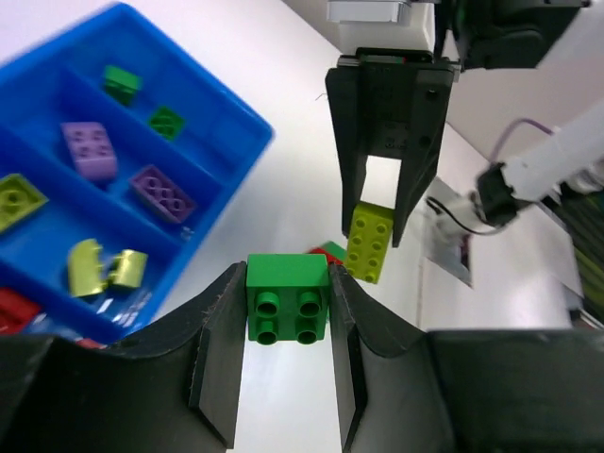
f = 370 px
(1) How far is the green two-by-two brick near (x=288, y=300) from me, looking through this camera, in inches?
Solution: 5.3in.
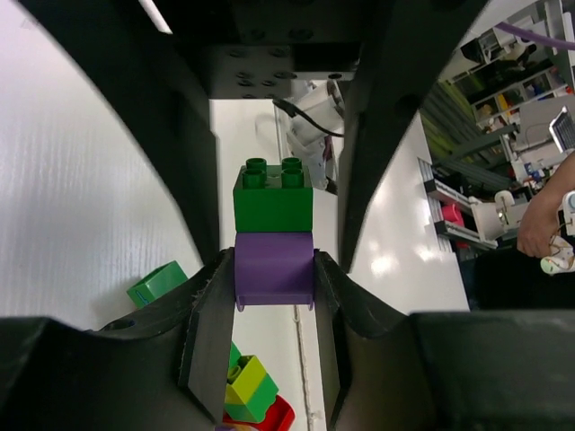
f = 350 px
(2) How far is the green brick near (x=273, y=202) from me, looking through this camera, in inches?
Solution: 5.5in.
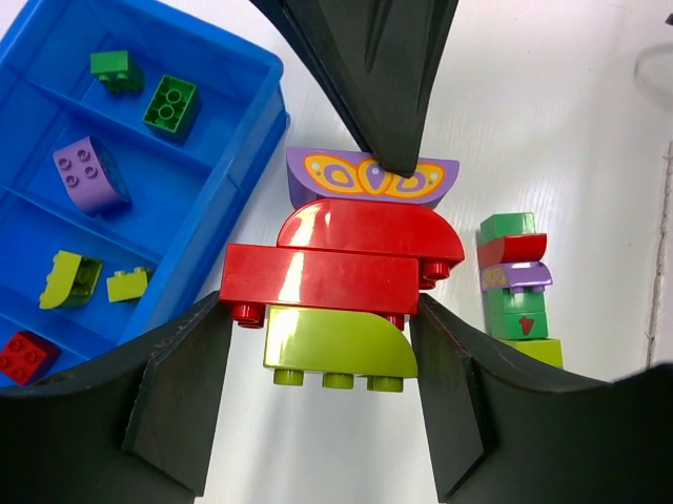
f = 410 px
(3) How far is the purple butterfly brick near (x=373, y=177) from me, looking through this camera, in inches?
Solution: 5.5in.
